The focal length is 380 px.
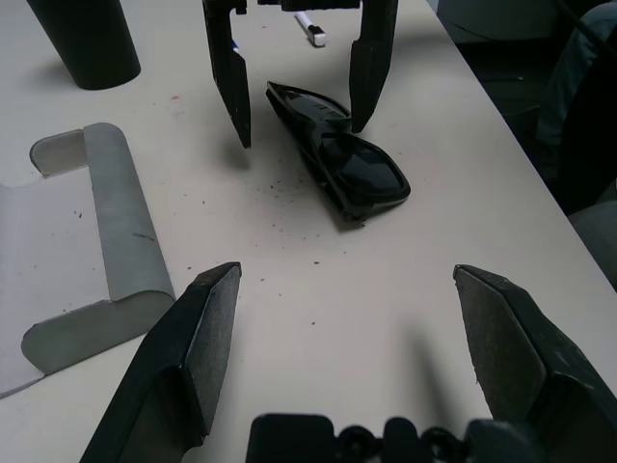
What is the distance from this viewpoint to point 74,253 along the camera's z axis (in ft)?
0.635

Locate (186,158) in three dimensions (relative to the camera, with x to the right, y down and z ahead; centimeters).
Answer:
(-8.0, -4.9, 24.9)

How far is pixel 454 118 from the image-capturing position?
0.256 m

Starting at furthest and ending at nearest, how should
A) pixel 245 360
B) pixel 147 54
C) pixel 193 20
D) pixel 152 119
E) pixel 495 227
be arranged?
pixel 193 20 > pixel 147 54 > pixel 152 119 > pixel 495 227 > pixel 245 360

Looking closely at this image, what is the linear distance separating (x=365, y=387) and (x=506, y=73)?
6.525 feet

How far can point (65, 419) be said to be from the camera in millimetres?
138

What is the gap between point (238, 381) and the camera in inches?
5.62

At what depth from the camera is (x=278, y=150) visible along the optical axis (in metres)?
0.246

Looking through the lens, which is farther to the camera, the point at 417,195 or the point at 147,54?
the point at 147,54

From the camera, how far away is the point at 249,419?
133 millimetres

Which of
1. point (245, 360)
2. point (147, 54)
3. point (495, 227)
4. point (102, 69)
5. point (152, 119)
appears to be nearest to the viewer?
point (245, 360)

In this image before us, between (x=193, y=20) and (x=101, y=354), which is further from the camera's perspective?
(x=193, y=20)

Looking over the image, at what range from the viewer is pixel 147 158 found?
0.253 meters

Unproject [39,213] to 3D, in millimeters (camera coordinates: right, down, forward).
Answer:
(-157, -11, 218)

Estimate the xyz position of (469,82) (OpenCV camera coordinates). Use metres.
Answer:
(0.123, -0.115, 0.289)

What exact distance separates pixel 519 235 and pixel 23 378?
0.223m

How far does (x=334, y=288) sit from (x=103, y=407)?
0.101 metres

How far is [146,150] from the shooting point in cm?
25.9

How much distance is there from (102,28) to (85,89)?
57 mm

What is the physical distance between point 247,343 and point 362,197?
0.087m

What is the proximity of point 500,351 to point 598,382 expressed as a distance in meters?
0.022

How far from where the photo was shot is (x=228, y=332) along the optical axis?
10.8cm

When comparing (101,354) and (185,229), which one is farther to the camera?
(185,229)
